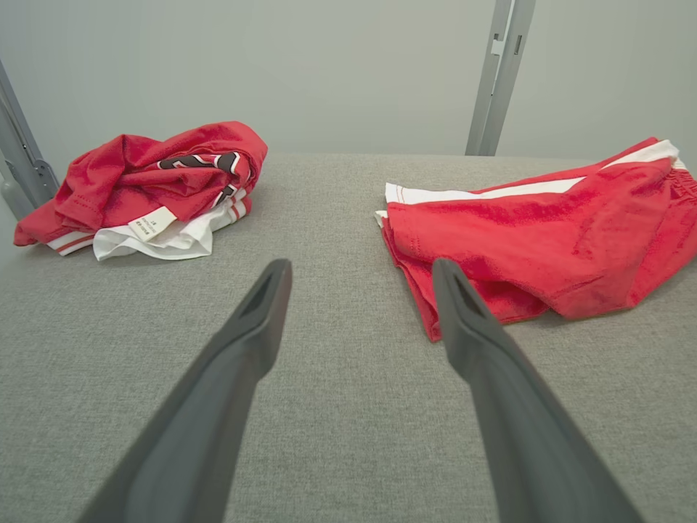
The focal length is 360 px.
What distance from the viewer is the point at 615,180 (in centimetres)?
29.7

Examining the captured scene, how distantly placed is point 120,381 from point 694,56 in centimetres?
111.8

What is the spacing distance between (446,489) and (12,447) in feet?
0.761

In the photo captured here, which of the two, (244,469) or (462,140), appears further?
(462,140)

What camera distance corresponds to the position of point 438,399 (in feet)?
0.687

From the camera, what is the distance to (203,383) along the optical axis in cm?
6.6

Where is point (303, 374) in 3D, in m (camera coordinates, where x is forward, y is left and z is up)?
(0.219, 0.027, -0.069)

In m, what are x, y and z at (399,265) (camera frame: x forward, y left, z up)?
(0.283, -0.041, -0.003)

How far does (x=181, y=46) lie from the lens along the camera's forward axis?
0.664 metres

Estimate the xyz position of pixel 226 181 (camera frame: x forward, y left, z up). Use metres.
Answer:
(0.295, 0.102, 0.067)

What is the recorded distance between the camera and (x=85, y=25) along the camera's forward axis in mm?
631

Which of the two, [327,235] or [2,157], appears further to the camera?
[2,157]

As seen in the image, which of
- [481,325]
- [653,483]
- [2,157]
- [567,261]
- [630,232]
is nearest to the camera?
[481,325]

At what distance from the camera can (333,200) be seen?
37.0 centimetres

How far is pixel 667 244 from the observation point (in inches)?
10.99

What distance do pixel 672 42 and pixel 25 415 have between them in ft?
3.679

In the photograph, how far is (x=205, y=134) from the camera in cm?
32.2

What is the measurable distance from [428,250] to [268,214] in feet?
0.548

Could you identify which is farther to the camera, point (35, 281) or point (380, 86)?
point (380, 86)

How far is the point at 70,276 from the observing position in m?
0.283

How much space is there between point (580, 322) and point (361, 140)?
2.100 ft

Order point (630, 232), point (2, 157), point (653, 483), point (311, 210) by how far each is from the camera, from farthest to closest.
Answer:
point (2, 157), point (311, 210), point (630, 232), point (653, 483)

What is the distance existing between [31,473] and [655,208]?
452 millimetres
